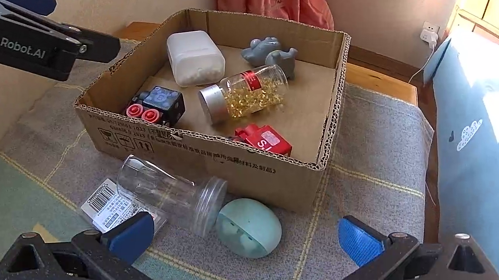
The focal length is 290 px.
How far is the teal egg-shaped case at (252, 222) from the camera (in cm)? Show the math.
Physical size ≈ 5.1 cm
Edges: (231, 251), (265, 205)
Apparent size = √((265 - 231)² + (251 - 205)²) = 57 px
Depth = focal length × physical size / apparent size = 290 × 5.1 / 57 = 25.9 cm
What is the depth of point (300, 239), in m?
0.25
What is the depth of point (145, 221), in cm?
11.8
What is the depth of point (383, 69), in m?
1.35
